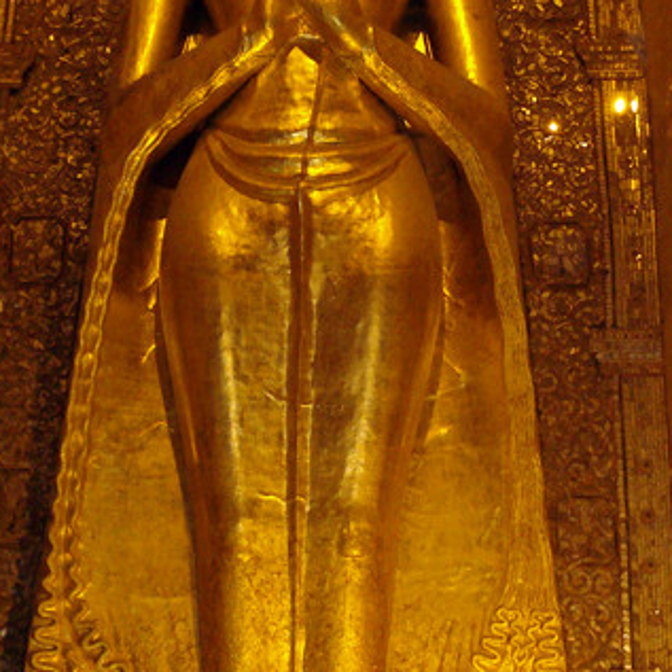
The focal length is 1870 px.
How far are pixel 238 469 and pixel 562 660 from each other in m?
1.07

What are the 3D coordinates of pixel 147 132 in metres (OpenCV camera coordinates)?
(-0.56, -0.60, 5.53)

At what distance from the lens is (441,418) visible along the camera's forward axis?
5764 millimetres

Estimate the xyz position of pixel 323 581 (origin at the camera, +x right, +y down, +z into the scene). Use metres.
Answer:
(-0.04, 0.70, 5.32)

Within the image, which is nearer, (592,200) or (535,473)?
(535,473)

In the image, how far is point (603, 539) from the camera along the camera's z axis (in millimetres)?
6032

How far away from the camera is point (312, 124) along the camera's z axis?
561 cm

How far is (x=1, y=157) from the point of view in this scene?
6.53 m

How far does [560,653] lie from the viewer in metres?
5.36

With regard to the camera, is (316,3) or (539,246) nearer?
(316,3)

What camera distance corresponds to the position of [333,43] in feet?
17.9

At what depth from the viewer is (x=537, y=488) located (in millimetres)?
5359

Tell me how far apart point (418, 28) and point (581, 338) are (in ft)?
3.86

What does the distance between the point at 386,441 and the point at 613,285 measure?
4.31ft

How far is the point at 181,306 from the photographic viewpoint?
553 centimetres

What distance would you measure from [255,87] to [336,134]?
293mm

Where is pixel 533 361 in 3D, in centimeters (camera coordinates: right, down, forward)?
(66, 8, 626)

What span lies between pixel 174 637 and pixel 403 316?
116 centimetres

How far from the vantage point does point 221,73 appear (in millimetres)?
5448

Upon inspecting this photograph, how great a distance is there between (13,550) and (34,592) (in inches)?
8.1

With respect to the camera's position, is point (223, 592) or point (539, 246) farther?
point (539, 246)
